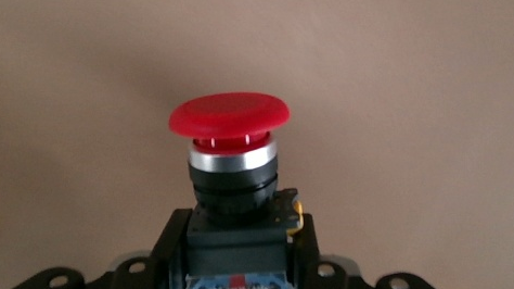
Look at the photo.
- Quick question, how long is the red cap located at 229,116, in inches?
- Around 1.5in
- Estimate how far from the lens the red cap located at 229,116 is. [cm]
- Around 13.7cm
